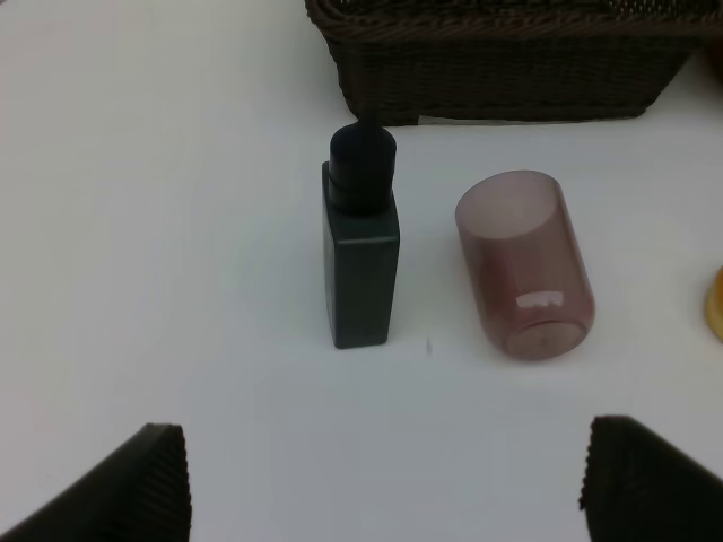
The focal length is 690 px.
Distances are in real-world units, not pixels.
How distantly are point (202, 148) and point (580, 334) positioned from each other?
0.998ft

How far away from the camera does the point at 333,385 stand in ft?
1.314

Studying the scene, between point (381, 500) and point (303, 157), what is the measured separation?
264 mm

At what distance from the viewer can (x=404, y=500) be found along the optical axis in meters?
0.359

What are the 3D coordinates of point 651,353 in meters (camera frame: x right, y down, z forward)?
(0.176, 0.052, 0.418)

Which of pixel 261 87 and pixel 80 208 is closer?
pixel 80 208

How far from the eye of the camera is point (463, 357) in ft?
1.359

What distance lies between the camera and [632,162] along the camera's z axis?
1.712 feet

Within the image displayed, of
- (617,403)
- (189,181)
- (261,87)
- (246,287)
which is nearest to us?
(617,403)

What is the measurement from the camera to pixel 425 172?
51.2cm

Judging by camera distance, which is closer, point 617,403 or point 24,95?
point 617,403

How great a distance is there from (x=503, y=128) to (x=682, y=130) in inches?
5.52

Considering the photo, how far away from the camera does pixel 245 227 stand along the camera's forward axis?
475 mm

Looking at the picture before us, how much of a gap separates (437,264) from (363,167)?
16.7 centimetres

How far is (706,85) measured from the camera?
0.576 metres

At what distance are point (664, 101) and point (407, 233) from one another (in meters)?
0.257

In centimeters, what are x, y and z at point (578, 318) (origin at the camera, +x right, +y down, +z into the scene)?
(12.1, 2.9, 38.1)

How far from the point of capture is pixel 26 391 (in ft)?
1.292

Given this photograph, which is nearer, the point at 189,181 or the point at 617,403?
the point at 617,403

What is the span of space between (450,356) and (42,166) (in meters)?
0.325

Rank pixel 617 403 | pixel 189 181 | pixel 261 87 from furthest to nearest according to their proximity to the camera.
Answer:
pixel 261 87, pixel 189 181, pixel 617 403

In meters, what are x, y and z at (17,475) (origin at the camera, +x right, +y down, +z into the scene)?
(-0.179, 0.109, 0.363)

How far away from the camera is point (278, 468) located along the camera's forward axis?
369 mm
